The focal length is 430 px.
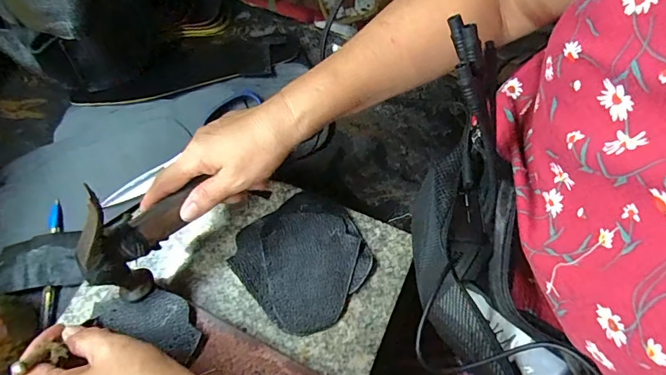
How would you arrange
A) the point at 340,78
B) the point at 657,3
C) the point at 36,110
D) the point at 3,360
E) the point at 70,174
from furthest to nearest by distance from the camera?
the point at 36,110, the point at 70,174, the point at 3,360, the point at 340,78, the point at 657,3

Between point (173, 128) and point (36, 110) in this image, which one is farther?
point (36, 110)

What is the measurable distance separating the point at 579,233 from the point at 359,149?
0.263 m

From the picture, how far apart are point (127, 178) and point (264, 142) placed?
0.632 ft

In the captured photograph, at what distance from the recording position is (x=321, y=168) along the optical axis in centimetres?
46.3

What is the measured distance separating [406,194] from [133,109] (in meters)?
0.302

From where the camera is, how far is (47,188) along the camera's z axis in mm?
460

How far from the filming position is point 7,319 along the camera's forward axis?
0.383 meters

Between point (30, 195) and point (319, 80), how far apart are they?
1.080 feet

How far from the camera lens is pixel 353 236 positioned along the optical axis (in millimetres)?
414

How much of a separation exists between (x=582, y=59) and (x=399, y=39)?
5.72 inches

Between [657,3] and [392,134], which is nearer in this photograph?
[657,3]

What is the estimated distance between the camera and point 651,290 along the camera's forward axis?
181 mm

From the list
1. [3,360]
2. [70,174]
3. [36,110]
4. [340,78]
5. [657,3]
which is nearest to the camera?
[657,3]

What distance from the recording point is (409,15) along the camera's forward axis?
1.099 ft

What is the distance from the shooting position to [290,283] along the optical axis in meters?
0.403

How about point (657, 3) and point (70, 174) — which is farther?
point (70, 174)

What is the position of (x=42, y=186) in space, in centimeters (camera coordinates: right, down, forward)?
(-29.3, -0.2, 46.0)

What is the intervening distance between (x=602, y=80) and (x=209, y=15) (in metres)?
0.459

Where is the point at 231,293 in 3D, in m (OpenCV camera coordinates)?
(-0.093, 0.096, 0.409)

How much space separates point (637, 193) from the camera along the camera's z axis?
20.3 cm

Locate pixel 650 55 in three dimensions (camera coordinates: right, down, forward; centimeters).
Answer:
(14.8, -6.1, 18.8)

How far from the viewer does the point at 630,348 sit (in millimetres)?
200
